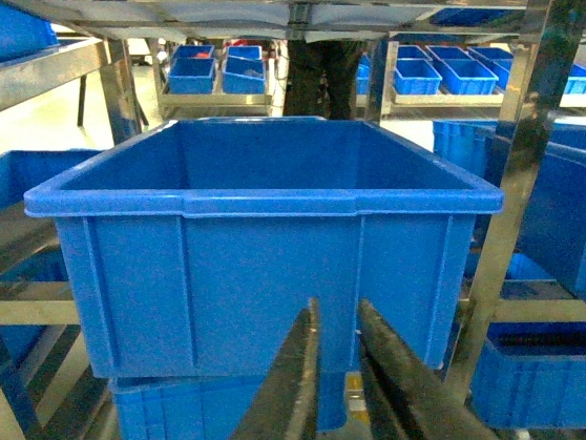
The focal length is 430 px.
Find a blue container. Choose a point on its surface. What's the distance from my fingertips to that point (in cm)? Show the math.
Where the fingertips would meet: at (334, 327), depth ≈ 10.0 cm
Blue container: at (269, 253), depth ≈ 31.6 cm
Forward = object depth - fingertip depth = 31.6 - 10.0 = 21.6 cm
Right of the fingertips ≈ -3.0 cm
Down from the fingertips ≈ -0.6 cm
Total distance = √(forward² + right² + down²) = √(21.6² + (-3.0)² + (-0.6)²) = 21.8 cm
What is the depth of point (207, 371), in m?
0.367
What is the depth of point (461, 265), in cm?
33.6
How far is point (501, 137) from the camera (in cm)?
43.3
